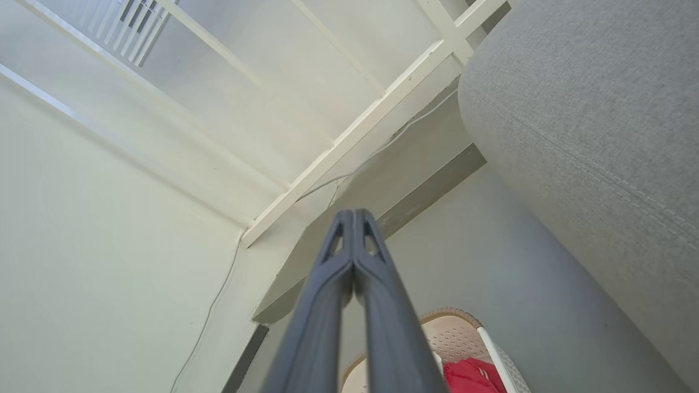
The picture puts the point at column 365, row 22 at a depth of 87.9 centimetres.
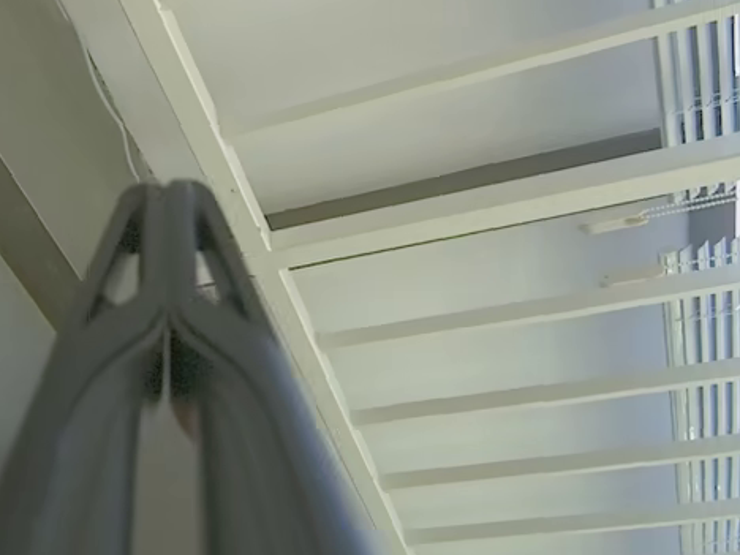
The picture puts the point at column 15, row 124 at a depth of 77.6 centimetres.
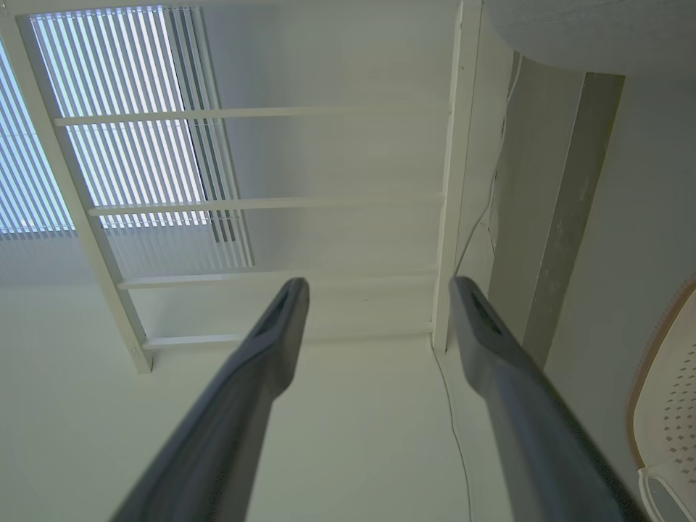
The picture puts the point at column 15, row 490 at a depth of 95.1 centimetres.
